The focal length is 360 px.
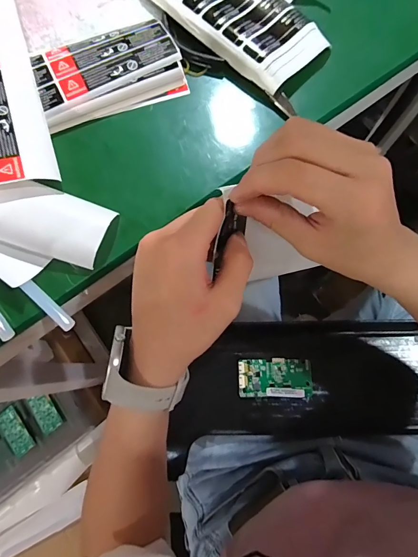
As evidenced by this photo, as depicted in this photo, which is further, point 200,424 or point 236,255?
point 200,424

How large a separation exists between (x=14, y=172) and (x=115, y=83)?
0.442ft

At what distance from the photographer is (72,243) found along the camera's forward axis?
317 mm

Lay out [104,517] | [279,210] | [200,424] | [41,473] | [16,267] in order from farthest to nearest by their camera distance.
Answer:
[41,473] > [200,424] > [16,267] > [104,517] > [279,210]

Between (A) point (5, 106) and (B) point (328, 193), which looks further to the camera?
(A) point (5, 106)

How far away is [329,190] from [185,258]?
0.086 metres

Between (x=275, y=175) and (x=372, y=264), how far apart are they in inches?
3.51

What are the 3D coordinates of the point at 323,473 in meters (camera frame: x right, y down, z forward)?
(0.126, 0.215, 0.393)

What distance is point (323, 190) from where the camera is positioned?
0.621 feet

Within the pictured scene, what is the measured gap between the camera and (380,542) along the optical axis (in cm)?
24.8

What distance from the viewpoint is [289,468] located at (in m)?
0.406

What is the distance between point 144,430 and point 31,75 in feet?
1.122

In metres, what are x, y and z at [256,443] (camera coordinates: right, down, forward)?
(0.060, 0.209, 0.451)

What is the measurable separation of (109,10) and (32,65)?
108 mm

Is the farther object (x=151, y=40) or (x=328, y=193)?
(x=151, y=40)

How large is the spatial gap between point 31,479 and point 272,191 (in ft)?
2.643

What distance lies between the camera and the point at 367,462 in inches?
16.35

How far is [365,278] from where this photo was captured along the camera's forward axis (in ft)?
0.780

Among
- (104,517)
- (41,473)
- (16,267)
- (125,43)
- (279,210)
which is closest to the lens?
(279,210)

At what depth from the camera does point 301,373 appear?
46.9 centimetres

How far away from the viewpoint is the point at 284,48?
1.157 feet

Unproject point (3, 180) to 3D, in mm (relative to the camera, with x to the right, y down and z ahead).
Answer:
(-172, -82, 299)

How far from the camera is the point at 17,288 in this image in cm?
31.4
